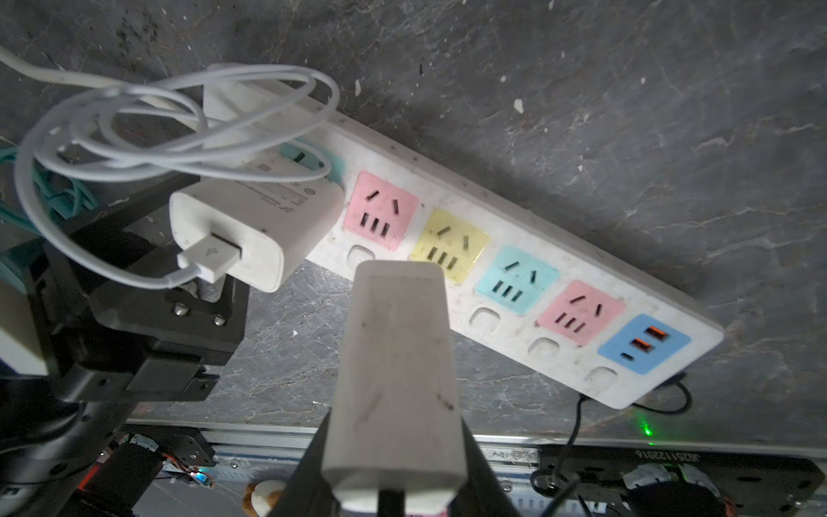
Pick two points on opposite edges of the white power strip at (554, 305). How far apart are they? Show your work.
Real size ≈ 22.2 cm
Edge pixels: (345, 197), (680, 370)
Size in the image = sqrt((680 - 345)^2 + (370 - 197)^2) = 377 px
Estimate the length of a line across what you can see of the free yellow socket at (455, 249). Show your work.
Real size ≈ 3.4 cm
Edge pixels: (422, 232), (476, 260)
Size in the image = sqrt((476 - 422)^2 + (260 - 232)^2) = 61 px
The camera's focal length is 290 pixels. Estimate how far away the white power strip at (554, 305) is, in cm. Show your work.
Depth = focal length * real size / size in the image = 290 * 22.2 / 377 = 17.1 cm
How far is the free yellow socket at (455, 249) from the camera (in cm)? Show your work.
Depth = focal length * real size / size in the image = 290 * 3.4 / 61 = 16.2 cm
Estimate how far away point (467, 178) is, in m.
0.169
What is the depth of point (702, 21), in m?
0.123
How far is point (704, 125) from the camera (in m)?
0.139
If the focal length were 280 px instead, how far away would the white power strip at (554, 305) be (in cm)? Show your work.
Depth = focal length * real size / size in the image = 280 * 22.2 / 377 = 16.5 cm
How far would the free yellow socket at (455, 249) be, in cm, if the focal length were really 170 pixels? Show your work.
Depth = focal length * real size / size in the image = 170 * 3.4 / 61 = 9.5 cm
